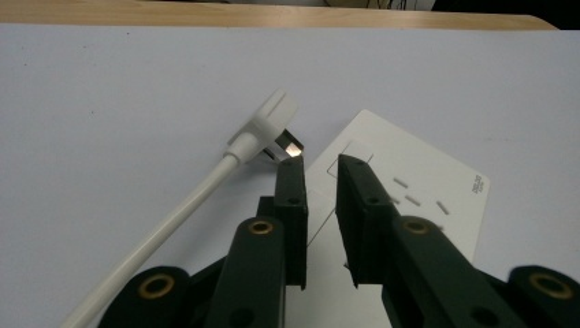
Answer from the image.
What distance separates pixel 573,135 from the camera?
10.2 in
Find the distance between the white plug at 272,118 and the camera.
6.0 in
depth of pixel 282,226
2.8 in
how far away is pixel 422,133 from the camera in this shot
8.8 in
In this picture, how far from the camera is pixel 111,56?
8.4 in
